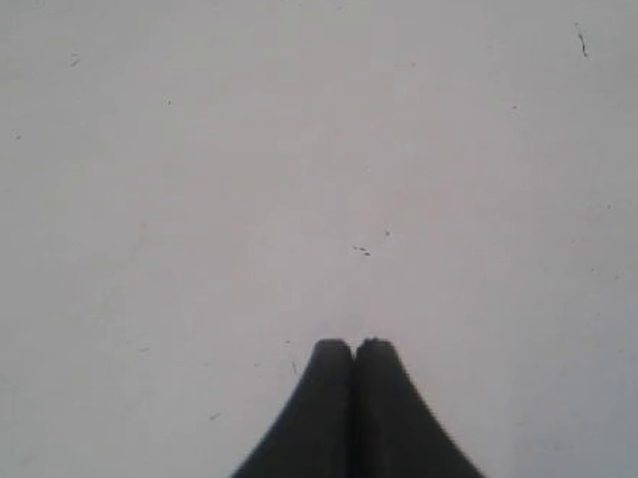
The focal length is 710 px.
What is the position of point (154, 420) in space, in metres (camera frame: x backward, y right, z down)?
(-0.242, -0.054, 0.060)

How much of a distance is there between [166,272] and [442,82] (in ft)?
0.586

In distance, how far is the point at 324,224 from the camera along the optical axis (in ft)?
0.994

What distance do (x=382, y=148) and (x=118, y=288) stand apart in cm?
13.5

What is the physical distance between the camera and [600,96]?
360 millimetres

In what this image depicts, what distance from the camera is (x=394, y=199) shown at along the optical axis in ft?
1.024

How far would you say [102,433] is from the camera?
0.787 feet

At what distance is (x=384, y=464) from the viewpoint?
0.267 ft

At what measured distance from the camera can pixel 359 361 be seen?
0.357 feet

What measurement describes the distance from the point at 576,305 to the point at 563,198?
6.1cm

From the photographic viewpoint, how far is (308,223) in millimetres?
304

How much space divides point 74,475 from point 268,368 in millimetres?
68

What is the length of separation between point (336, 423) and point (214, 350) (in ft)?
0.578

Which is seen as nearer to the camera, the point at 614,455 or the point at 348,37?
the point at 614,455

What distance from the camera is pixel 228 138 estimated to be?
0.345 metres

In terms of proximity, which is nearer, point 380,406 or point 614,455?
point 380,406

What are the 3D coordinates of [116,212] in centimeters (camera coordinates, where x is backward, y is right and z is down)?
(-31.3, -8.7, -1.2)

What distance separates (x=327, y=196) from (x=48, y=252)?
118 mm

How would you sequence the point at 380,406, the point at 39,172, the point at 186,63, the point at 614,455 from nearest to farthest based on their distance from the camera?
the point at 380,406
the point at 614,455
the point at 39,172
the point at 186,63

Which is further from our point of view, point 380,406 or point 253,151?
point 253,151

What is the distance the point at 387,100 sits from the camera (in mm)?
362

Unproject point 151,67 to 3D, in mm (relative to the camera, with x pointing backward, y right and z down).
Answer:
(-389, -91, -93)

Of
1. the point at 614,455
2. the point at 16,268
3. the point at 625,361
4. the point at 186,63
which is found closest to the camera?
the point at 614,455
